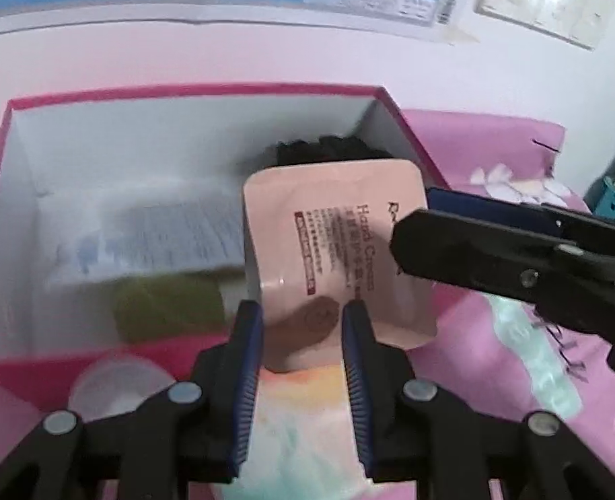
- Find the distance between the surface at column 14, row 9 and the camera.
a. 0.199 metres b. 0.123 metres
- a. 0.199 metres
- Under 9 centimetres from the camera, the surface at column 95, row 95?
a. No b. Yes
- a. No
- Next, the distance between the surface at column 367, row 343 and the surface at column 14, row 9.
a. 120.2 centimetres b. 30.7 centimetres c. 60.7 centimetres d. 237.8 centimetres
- b. 30.7 centimetres
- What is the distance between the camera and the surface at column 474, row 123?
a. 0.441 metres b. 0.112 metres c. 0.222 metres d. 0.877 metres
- a. 0.441 metres
